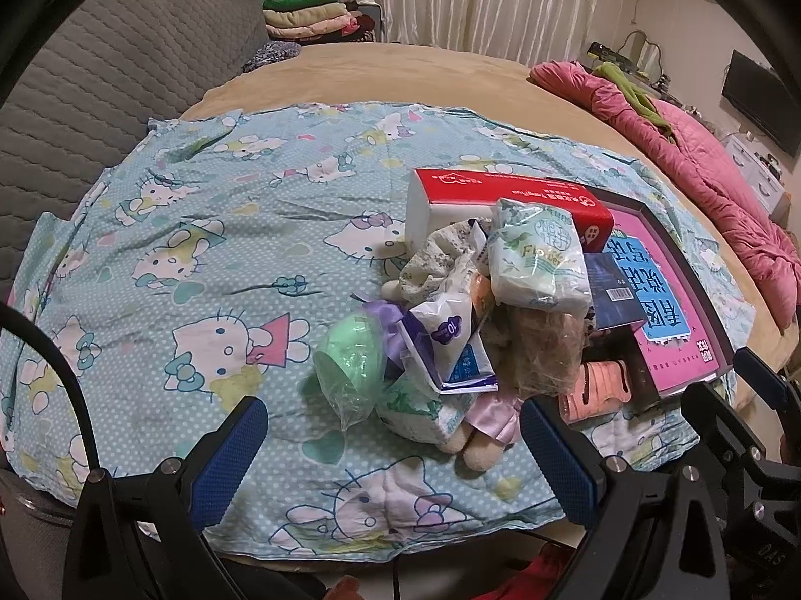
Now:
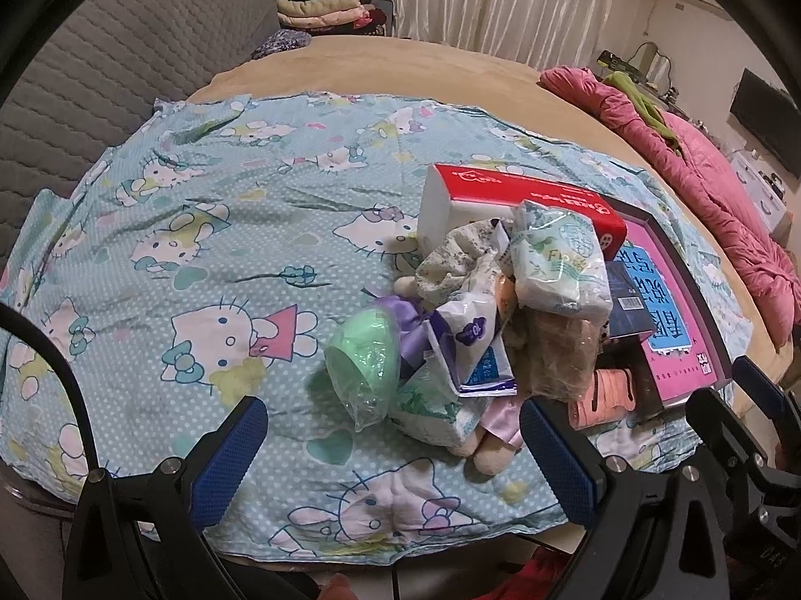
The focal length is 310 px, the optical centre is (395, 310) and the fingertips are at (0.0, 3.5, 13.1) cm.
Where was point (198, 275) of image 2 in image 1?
[196, 289]
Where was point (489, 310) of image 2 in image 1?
[464, 309]
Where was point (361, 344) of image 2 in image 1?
[345, 347]
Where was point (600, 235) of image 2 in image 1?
[585, 228]
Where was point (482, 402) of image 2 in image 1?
[466, 399]
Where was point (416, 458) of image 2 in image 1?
[407, 456]
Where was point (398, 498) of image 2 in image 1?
[391, 495]
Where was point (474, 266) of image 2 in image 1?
[452, 267]
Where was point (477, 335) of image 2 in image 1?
[452, 334]
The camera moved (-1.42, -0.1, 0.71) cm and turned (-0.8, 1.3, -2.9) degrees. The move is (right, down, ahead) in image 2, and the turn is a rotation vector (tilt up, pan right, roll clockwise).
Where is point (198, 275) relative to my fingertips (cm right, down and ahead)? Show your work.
Match in image 1: (196, 289)
Lens distortion: too large to triangulate
Estimated depth ≈ 22.0 cm
Right of the camera ≈ -16.5 cm
Down from the camera ≈ -3.0 cm
From the fingertips = (right, down, depth) - fingertips = (-16.5, -3.0, 22.0) - (0.0, 3.5, 13.1) = (-16.5, -6.5, 8.9) cm
Between the fingers? no
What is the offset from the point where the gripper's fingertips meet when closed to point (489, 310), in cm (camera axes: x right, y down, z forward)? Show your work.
Match in image 1: (464, 309)
Lens distortion: small
With the camera's turn undone = (464, 309) rotated by (0.8, -1.3, 2.9) degrees = (457, 308)
Parallax in x = 457 - 489 = -32 px
Pixels from centre = 457 - 395 = 62 px
Depth = (focal length * move right - pixels from centre * move ahead) / parallax = (310 * (-1.42) - 62 * 0.71) / (-32) = (-440.2 - 44.02) / (-32) = -484.22 / (-32) = 15.1 cm
Right of the camera = (x - centre x) * depth / focal length = (489 - 395) * 15.1 / 310 = 4.6 cm
Down from the camera = (y - centre y) * depth / focal length = (310 - 310) * 15.1 / 310 = 0.0 cm
From the fingertips = (right, down, depth) - fingertips = (4.6, 0.0, 15.1) - (0.0, 3.5, 13.1) = (4.6, -3.5, 2.0) cm
Between the fingers? no
